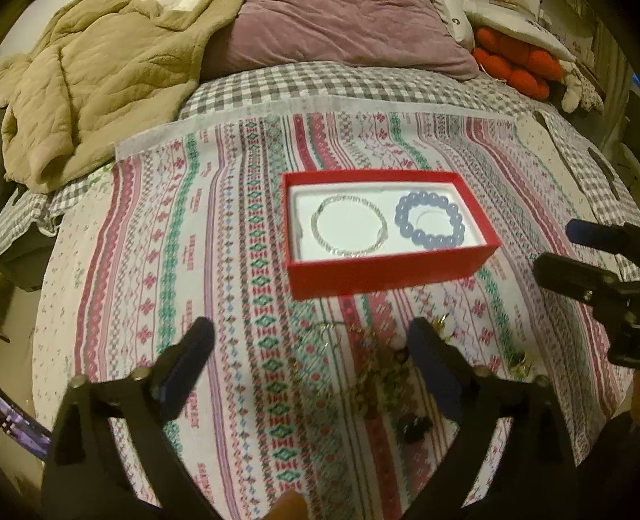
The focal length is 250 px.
* **pixel <431, 125> depth value:** 342 millimeters.
* **pixel <314, 351> depth:** 181 millimeters.
* **pixel <428, 371> depth:** 85 millimeters.
* **measured depth of pixel <334, 451>:** 140 millimeters.
* **pixel <478, 228> vs pixel <349, 46> closest:** Pixel <478, 228>.
* **sensor-to-pixel <417, 193> distance:** 222 millimeters.
* **measured distance pixel <428, 371> to pixel <478, 228>:** 171 millimeters.
* **Distance (pixel <314, 351>, pixel <431, 125>):** 384 millimeters.
